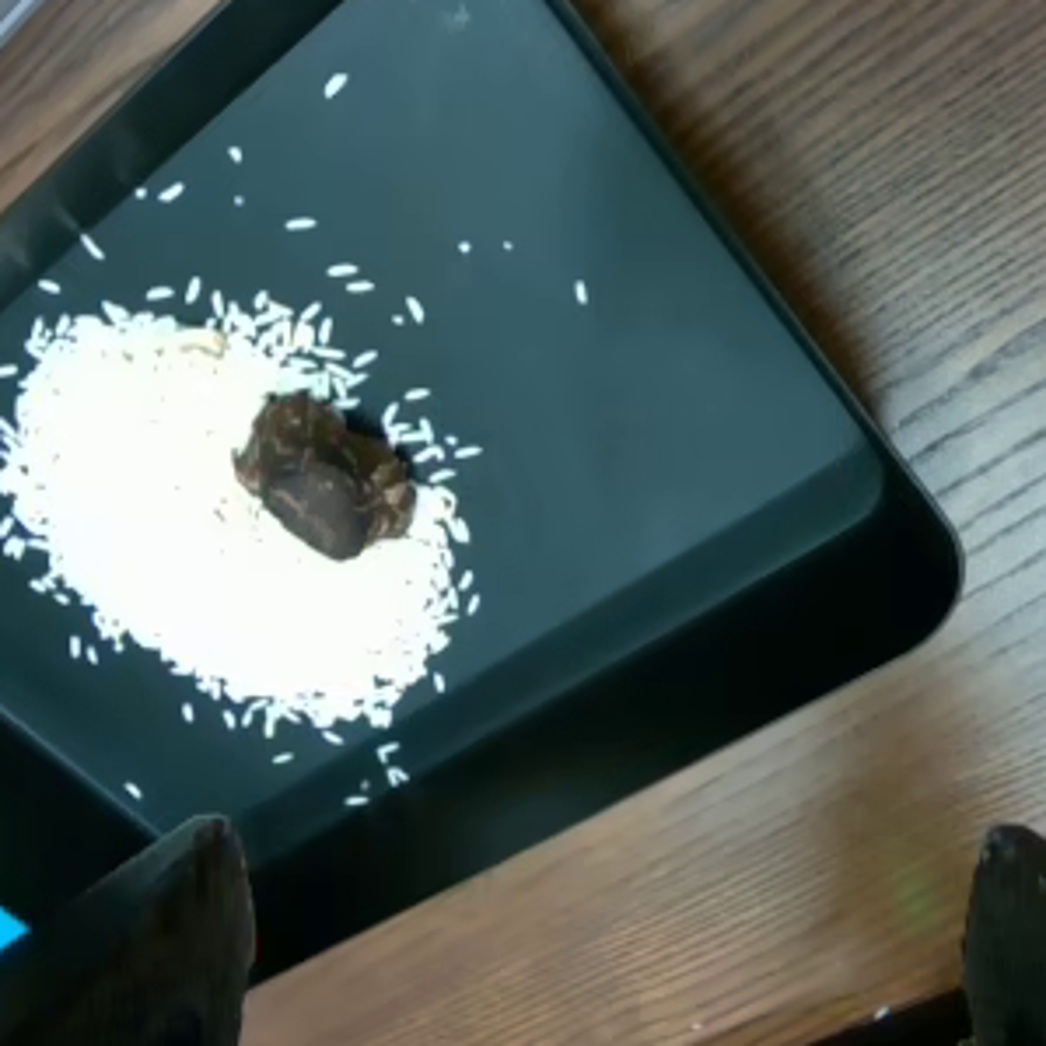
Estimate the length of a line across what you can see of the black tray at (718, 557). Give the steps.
Actual size ≈ 19.9 cm
Edges: (9, 214), (586, 815)
Size in pixels = √((586 − 9)² + (815 − 214)²) = 833 px
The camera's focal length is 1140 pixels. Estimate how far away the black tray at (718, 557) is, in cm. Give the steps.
Distance = focal length × actual size ÷ size in pixels = 1140 × 19.9 ÷ 833 = 27.2 cm
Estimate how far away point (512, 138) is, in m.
0.24
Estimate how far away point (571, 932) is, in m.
0.37
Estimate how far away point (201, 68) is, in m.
0.23
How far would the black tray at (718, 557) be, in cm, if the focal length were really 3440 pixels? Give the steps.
Distance = focal length × actual size ÷ size in pixels = 3440 × 19.9 ÷ 833 = 82.2 cm
